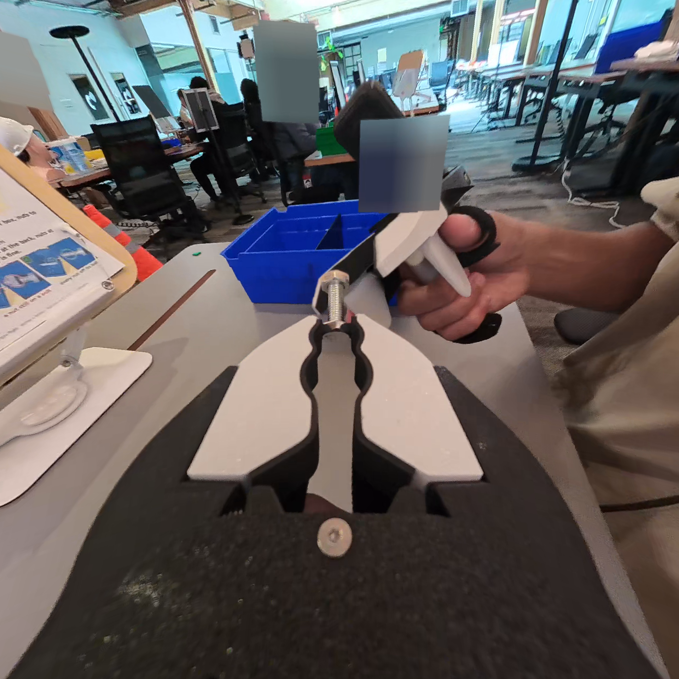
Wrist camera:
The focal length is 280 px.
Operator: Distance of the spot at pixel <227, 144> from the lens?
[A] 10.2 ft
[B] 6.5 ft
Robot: [A] 10.2 ft
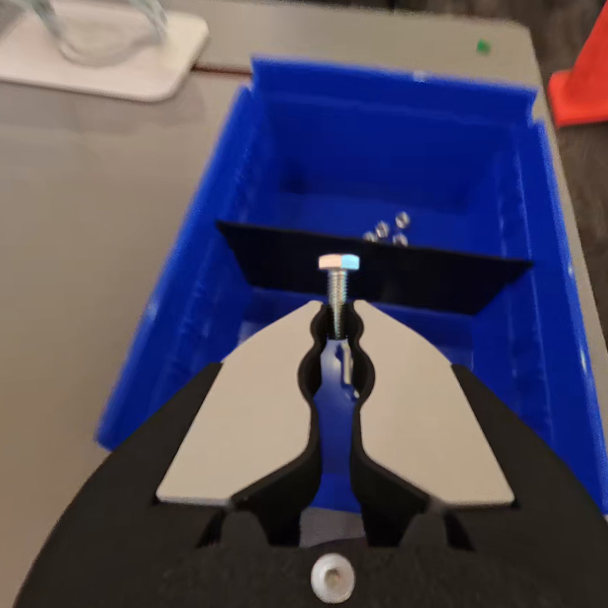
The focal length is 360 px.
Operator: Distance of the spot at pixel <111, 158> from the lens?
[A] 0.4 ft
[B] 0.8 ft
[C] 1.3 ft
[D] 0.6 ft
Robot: [C] 1.3 ft
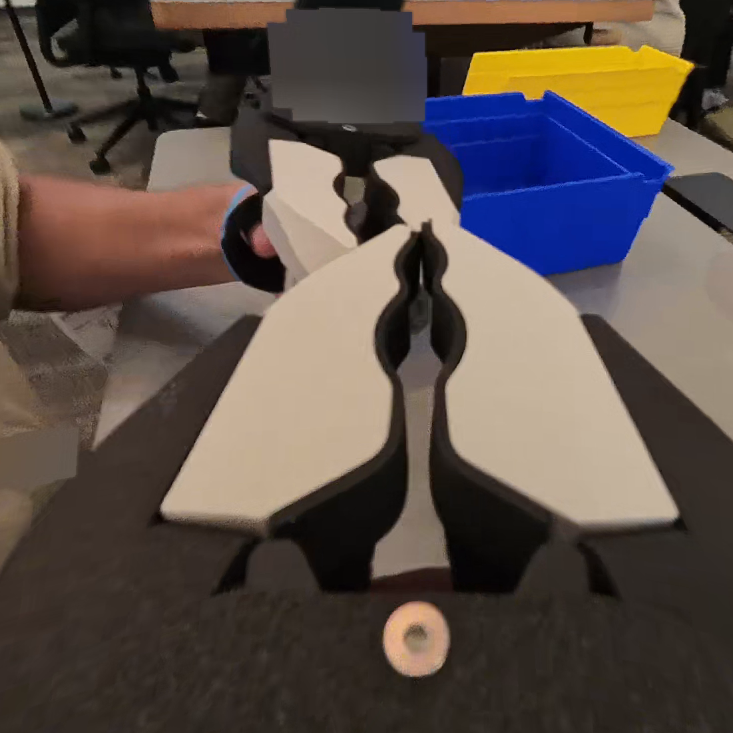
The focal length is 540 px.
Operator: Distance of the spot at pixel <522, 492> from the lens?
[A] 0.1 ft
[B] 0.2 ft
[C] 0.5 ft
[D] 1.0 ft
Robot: [B] 0.2 ft
